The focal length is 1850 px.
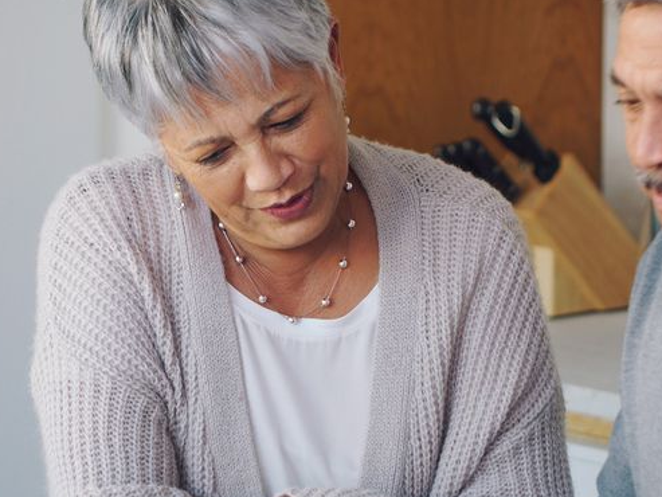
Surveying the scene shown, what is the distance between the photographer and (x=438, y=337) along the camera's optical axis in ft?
6.19

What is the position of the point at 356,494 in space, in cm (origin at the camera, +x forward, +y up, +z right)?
(173, -23, 2)

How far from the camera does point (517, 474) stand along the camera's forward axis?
1.84 metres

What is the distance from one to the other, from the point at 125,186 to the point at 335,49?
0.87ft

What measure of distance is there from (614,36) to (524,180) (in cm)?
43

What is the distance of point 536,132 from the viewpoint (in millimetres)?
3624

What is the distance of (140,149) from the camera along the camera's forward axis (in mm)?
3509

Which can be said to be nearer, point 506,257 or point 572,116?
point 506,257

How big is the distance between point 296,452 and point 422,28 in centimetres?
160

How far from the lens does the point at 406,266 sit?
1917 millimetres

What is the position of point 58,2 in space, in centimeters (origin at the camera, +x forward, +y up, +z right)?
(346, 46, -51)

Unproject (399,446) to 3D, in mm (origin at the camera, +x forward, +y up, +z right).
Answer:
(1866, -201, 69)

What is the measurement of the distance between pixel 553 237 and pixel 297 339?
1.49 m

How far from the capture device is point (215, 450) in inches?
73.1

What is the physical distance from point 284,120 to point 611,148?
1.97m

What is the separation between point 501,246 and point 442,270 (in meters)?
0.08

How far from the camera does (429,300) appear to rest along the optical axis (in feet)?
6.24

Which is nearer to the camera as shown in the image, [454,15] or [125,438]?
[125,438]

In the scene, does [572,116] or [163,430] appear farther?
[572,116]

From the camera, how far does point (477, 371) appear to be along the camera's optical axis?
6.18 feet

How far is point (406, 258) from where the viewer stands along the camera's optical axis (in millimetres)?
1922
